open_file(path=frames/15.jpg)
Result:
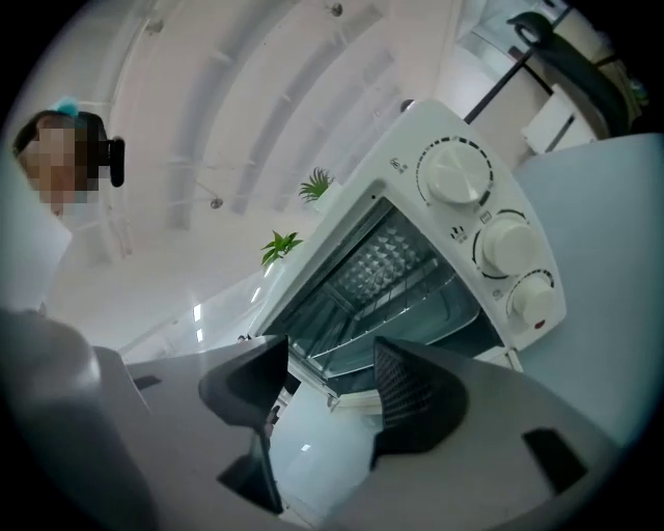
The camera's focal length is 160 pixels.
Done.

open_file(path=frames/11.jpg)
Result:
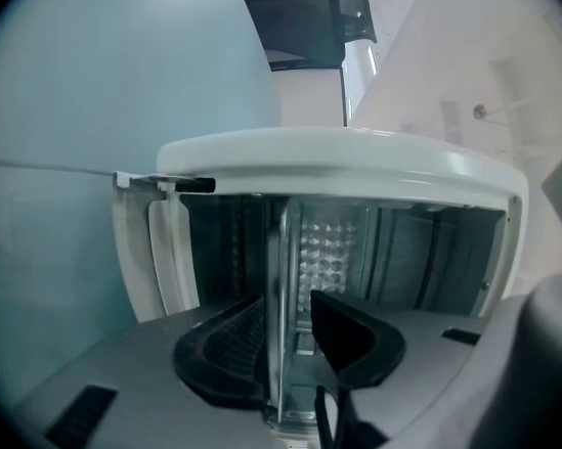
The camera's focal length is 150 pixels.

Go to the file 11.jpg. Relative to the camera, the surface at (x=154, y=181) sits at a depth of 6.3 cm.
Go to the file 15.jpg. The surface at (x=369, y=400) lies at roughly 21.6 cm from the camera.
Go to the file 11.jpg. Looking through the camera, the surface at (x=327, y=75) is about 42.6 cm away.
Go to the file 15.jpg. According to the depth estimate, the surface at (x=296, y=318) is 34.3 cm from the camera.
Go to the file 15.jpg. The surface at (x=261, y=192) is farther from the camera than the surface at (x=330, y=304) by 286.1 cm.
